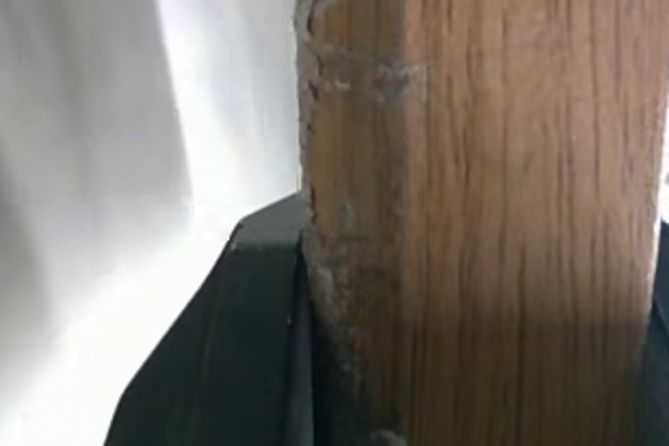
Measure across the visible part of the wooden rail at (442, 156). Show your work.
Real size: about 2.6 cm
Edge pixels: (304, 156), (659, 156)
Apparent size = 659 - 304 = 355 px
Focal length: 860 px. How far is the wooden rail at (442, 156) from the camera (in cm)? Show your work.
Depth = focal length * real size / apparent size = 860 * 2.6 / 355 = 6.3 cm
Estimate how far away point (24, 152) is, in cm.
14.1
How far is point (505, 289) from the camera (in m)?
0.06
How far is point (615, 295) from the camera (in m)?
0.06
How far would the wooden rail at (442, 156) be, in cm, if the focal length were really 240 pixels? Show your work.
Depth = focal length * real size / apparent size = 240 * 2.6 / 355 = 1.8 cm
